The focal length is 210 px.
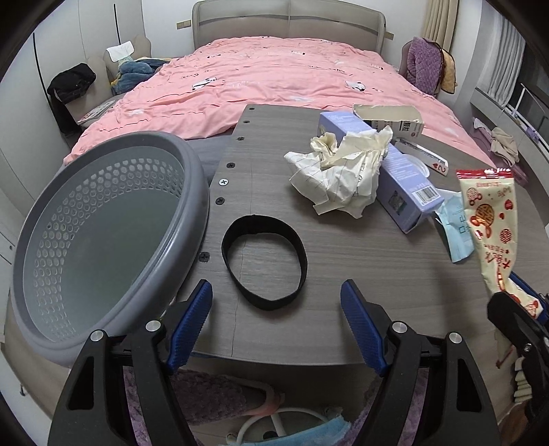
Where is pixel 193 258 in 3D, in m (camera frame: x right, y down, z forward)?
(-0.055, 0.016, 0.134)

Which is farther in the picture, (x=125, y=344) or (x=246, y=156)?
(x=246, y=156)

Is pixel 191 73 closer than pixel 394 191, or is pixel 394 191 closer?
pixel 394 191

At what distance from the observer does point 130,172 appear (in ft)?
0.769

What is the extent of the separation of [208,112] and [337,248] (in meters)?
0.480

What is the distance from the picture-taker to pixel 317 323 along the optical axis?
0.395ft

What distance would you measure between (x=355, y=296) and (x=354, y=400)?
2.248 ft

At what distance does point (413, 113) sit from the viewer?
0.574 ft

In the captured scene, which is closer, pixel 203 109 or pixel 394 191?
pixel 394 191

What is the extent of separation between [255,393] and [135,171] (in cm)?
56.4

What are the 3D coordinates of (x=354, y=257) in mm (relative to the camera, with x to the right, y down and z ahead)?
(57, 17, 145)

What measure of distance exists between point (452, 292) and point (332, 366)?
0.121m

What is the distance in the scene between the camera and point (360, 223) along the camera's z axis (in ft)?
0.528

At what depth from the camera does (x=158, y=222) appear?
29.6cm

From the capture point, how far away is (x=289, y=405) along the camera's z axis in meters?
0.499

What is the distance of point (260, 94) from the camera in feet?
1.632

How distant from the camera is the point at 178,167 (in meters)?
0.193
